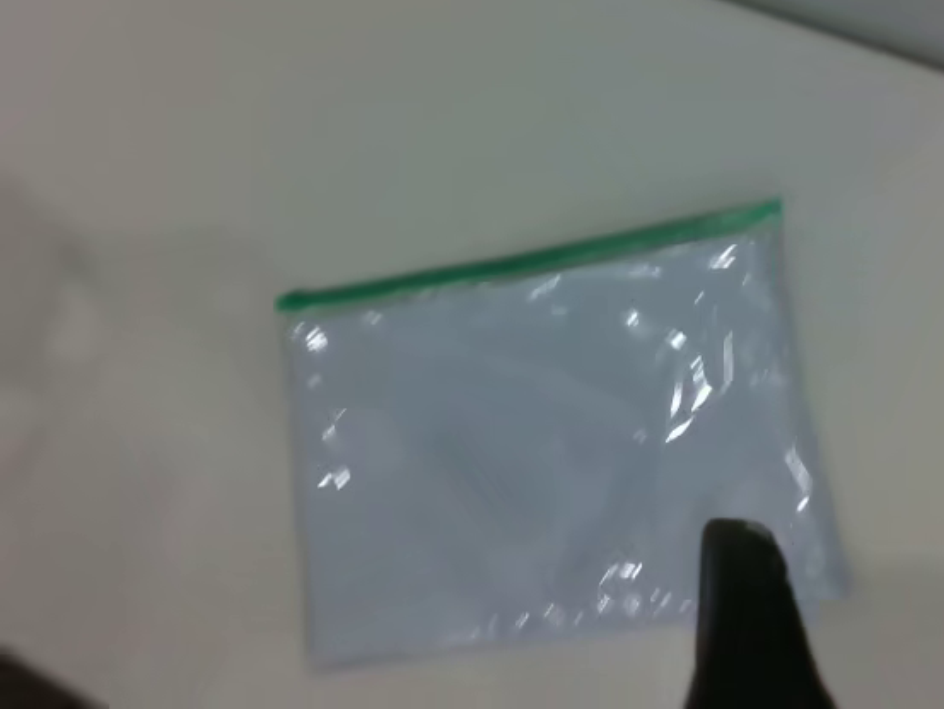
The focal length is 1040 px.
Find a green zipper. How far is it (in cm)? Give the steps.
Pixel: (734, 221)
Opposite edges: (277, 308), (780, 213)
Size in the image = sqrt((780 - 277)^2 + (308 - 213)^2) = 512 px
Actual size ≈ 31.9 cm
Distance from the camera = focal length * actual size / size in the image = 1040 * 31.9 / 512 = 64.8 cm
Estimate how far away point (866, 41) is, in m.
0.664
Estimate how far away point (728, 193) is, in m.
0.633
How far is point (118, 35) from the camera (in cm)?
73.2
